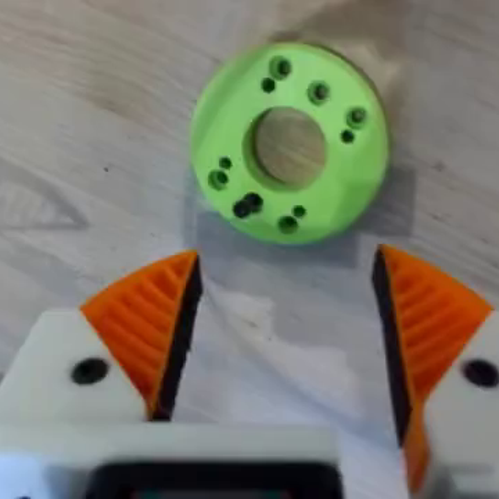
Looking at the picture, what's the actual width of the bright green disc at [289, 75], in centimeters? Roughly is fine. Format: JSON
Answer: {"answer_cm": 9}
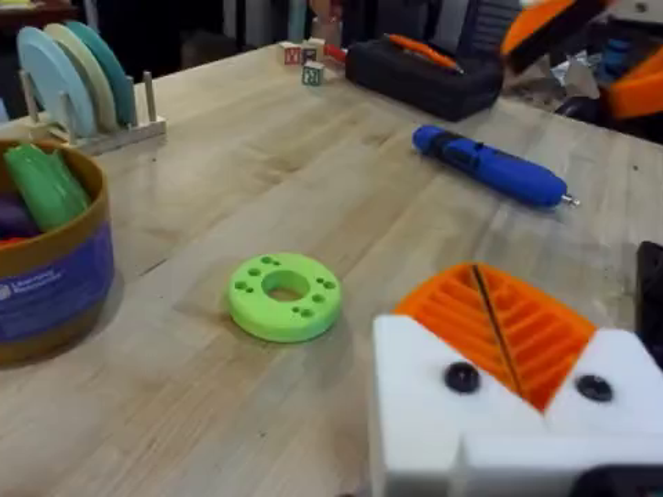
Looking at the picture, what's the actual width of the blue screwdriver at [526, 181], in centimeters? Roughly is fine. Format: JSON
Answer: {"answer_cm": 4}
